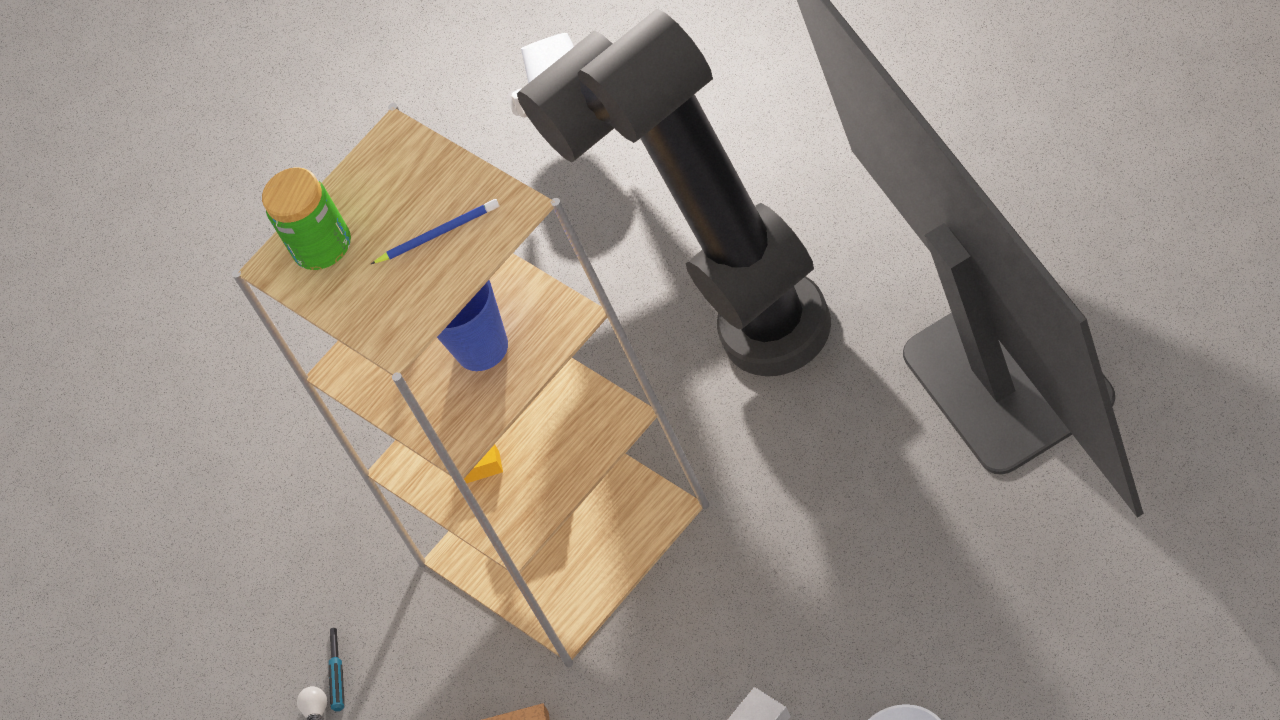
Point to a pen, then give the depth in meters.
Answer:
(438, 231), 3.444 meters

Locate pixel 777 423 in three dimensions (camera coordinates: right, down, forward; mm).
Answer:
(157, 72, 3952)

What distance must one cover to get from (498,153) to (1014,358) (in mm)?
809

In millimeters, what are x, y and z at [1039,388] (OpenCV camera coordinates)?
(431, 31, 3738)

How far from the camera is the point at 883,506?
385.5 centimetres

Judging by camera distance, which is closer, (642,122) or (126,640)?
(642,122)

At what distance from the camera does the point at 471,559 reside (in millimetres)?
3956

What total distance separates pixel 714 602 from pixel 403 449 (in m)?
0.384

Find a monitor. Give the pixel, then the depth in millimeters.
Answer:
(997,291), 3643 millimeters

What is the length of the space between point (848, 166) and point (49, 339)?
1019mm

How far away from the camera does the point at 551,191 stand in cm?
422.3

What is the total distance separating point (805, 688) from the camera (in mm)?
3756

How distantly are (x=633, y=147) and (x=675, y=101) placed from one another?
541mm

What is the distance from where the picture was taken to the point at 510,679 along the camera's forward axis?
3.862 m

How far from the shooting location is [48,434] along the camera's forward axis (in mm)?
4227

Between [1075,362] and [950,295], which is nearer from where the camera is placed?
[1075,362]

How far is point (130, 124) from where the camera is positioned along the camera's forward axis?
14.657 ft

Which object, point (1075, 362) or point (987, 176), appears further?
point (987, 176)

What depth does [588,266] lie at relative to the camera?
352.1 cm
